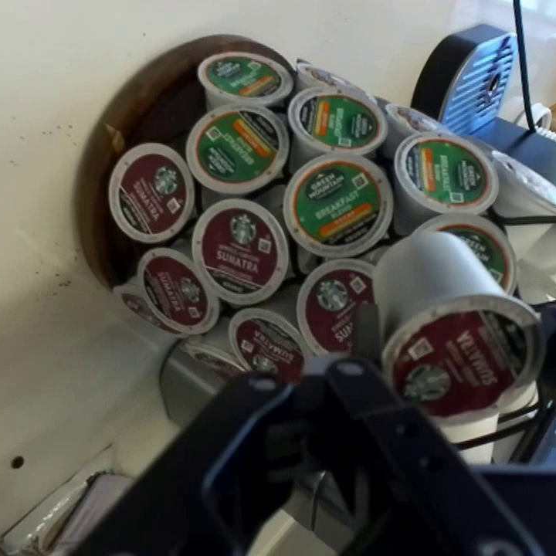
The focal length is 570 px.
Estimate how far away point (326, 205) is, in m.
0.255
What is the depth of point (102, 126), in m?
0.302
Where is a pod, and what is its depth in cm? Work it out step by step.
Location: (152, 190)
Endpoints: (151, 143), (151, 243)
Span in pixels = 243 - 143 = 100 px
Actual span ≈ 5.0 cm
Distance from the camera = focal length × actual span / span in pixels = 570 × 5.0 / 100 = 28.5 cm
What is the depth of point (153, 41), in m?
0.304
